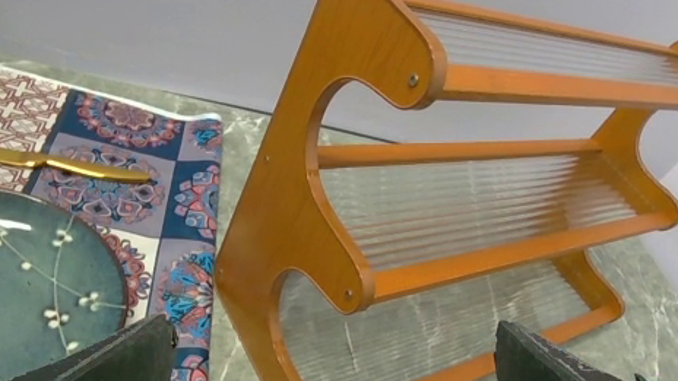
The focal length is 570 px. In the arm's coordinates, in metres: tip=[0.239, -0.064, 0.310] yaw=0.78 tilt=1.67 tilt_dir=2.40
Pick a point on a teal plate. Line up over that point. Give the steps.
Teal plate: pixel (5, 285)
Spot straight below the gripper: below the image
Gap right in the image ≈ -0.160 m
Gap up in the image ≈ 0.199 m
Image right, in the arm's axes = (cos(yaw), sin(yaw)) = (cos(0.78), sin(0.78)) = (0.711, 0.703)
Image up, in the arm's axes = (-sin(yaw), cos(yaw)) = (-0.703, 0.711)
Move = gap right * image right + gap up * image up = -0.160 * (0.711, 0.703) + 0.199 * (-0.703, 0.711) = (-0.254, 0.029) m
New position = tip + move = (0.239, -0.064) + (-0.254, 0.029) = (-0.015, -0.035) m
Distance to move = sqrt((-0.254)^2 + 0.029^2) = 0.256 m
Lined up already (within 0.02 m)? 0.256 >= 0.02, so no
